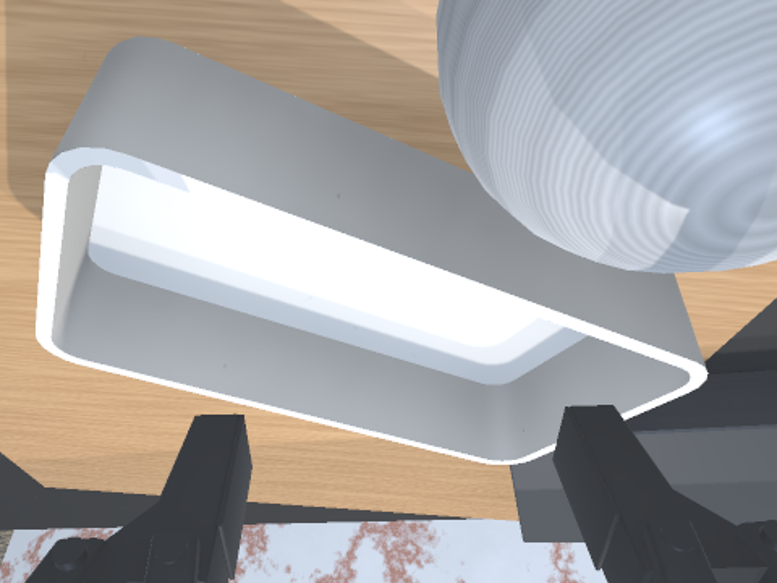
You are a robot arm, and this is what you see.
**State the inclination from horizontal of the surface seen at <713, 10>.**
~37 deg.

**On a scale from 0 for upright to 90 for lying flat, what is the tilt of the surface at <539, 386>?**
~0 deg.

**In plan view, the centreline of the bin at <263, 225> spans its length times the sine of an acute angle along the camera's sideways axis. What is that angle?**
~62 deg.

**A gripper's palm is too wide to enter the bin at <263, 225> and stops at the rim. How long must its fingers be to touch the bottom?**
~3 centimetres.

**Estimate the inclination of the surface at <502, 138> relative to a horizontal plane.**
~50 deg.

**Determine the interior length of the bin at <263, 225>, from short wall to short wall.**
~15 centimetres.

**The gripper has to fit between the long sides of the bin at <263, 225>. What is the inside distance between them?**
~8 centimetres.

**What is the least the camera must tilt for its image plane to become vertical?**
~36 deg.

